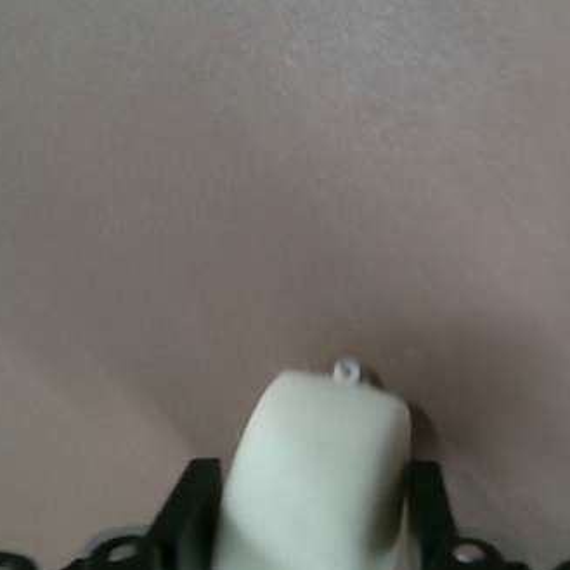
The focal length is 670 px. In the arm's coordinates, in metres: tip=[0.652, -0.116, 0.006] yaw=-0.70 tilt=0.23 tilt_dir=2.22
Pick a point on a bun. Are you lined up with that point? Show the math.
Bun: at (316, 531)
Going straight down, the gripper lands at: (311, 522)
Offset right in the picture ≈ 0.010 m
Offset up in the picture ≈ 0.013 m
Picture right, in the arm's axes = (cos(yaw), sin(yaw)) = (cos(-0.70), sin(-0.70)) = (0.765, -0.644)
Picture up, in the arm's axes = (-sin(yaw), cos(yaw)) = (0.644, 0.765)
Move = offset right * picture right + offset up * picture up = 0.010 * (0.765, -0.644) + 0.013 * (0.644, 0.765) = (0.016, 0.004) m
New position = tip + move = (0.652, -0.116) + (0.016, 0.004) = (0.668, -0.112) m
Length of the move = sqrt(0.016^2 + 0.004^2) = 0.016 m
Lined up (within 0.02 m)? 0.016 < 0.02, so yes
